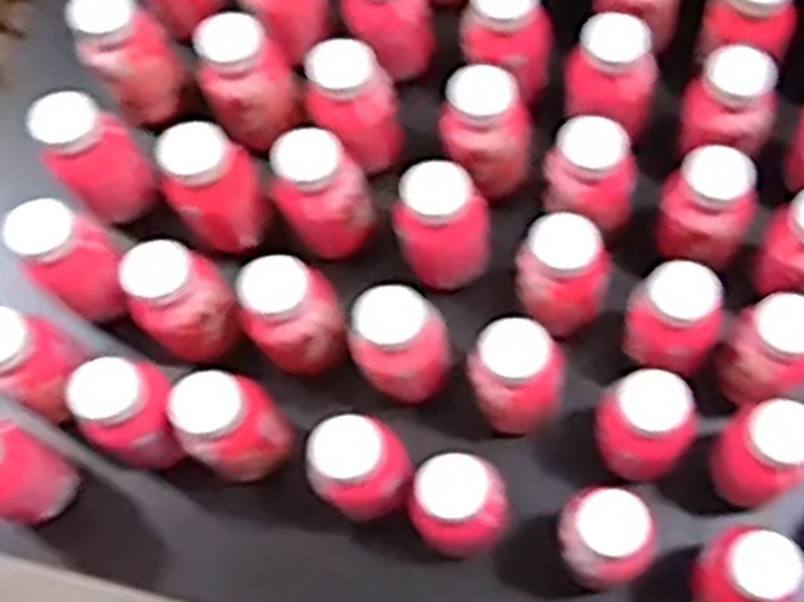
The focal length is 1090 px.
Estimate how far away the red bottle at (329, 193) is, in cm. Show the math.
Endpoints: (284, 134), (358, 251)
Physical size ≈ 9.8 cm
Size in pixels = √((358 − 284)² + (251 − 134)²) = 138 px
Distance = focal length × physical size / size in pixels = 1090 × 9.8 / 138 = 77.4 cm
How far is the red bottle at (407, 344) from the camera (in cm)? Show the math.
Endpoints: (400, 284), (400, 402)
Physical size ≈ 8.0 cm
Size in pixels = 402 − 284 = 118 px
Distance = focal length × physical size / size in pixels = 1090 × 8.0 / 118 = 73.9 cm
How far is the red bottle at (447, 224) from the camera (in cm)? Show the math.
Endpoints: (440, 159), (440, 290)
Physical size ≈ 9.2 cm
Size in pixels = 290 − 159 = 131 px
Distance = focal length × physical size / size in pixels = 1090 × 9.2 / 131 = 76.5 cm
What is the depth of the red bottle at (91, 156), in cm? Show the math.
Endpoints: (40, 97), (146, 212)
Physical size ≈ 11.3 cm
Size in pixels = √((146 − 40)² + (212 − 97)²) = 156 px
Distance = focal length × physical size / size in pixels = 1090 × 11.3 / 156 = 79.0 cm
